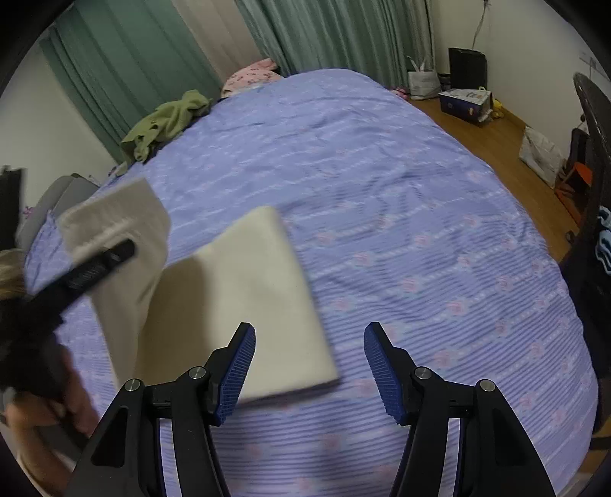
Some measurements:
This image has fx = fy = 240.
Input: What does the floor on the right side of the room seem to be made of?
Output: Wood or wood-look laminate
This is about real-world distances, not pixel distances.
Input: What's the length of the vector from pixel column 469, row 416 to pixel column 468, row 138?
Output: 174.1 centimetres
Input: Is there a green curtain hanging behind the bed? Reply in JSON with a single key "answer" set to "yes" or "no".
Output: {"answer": "yes"}
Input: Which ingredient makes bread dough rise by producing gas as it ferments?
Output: Yeast
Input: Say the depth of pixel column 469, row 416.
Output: 5.5 centimetres
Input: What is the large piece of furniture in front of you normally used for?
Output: Sleeping or resting
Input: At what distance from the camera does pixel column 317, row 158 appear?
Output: 43.3 centimetres
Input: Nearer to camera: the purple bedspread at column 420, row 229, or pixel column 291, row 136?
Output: The purple bedspread at column 420, row 229
